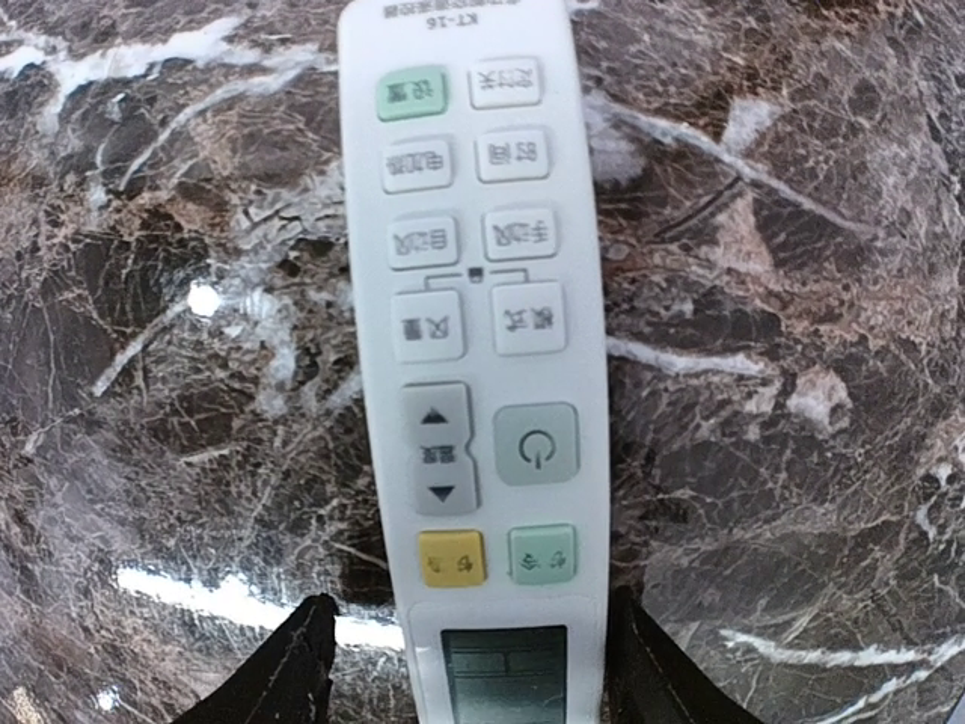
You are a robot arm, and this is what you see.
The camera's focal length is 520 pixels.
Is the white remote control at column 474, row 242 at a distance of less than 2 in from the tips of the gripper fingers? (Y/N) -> N
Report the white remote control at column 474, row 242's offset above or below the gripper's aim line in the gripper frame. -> up: 2.9 in
